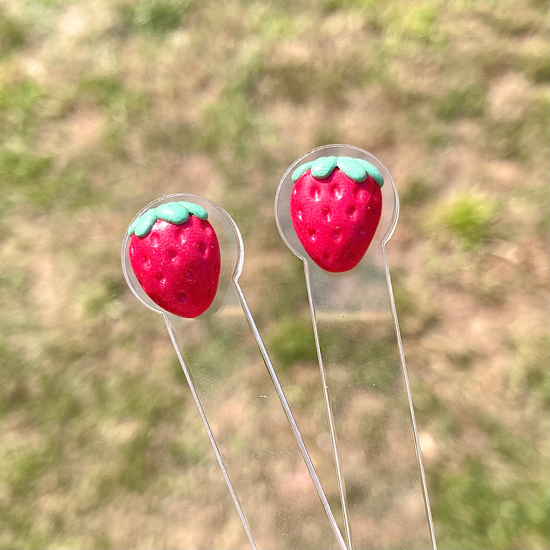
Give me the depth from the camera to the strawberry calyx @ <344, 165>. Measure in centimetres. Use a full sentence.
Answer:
The strawberry calyx @ <344, 165> has a depth from the camera of 10.7cm.
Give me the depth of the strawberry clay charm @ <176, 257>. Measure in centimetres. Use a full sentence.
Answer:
The strawberry clay charm @ <176, 257> has a depth from the camera of 10.5cm.
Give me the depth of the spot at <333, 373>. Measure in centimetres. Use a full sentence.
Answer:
The spot at <333, 373> has a depth from the camera of 12.2cm.
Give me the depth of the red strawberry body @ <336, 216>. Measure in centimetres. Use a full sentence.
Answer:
The red strawberry body @ <336, 216> has a depth from the camera of 10.7cm.
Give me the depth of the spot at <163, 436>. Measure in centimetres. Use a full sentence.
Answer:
The spot at <163, 436> has a depth from the camera of 12.6cm.
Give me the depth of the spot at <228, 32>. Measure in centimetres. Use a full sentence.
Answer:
The spot at <228, 32> has a depth from the camera of 13.2cm.
